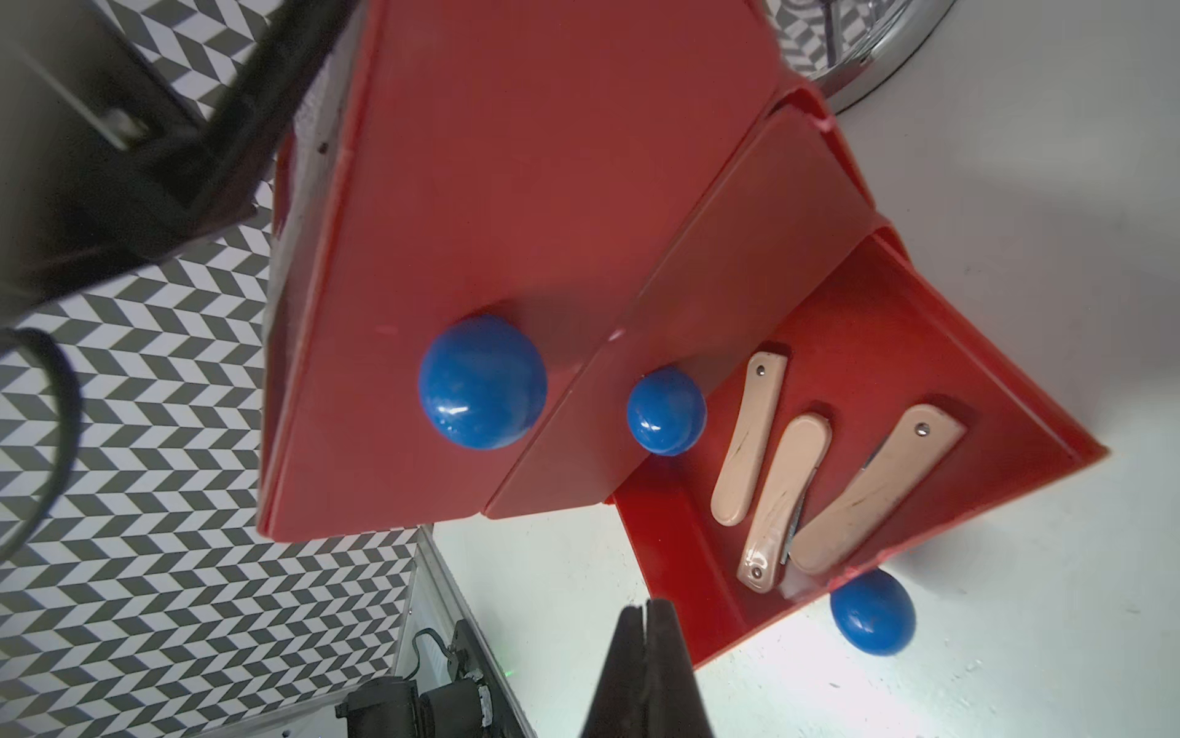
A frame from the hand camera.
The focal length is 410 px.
open gripper how much for the round blue knob at (481, 375)?
A) 1.6 cm B) 3.1 cm C) 0.5 cm D) 0.9 cm
B) 3.1 cm
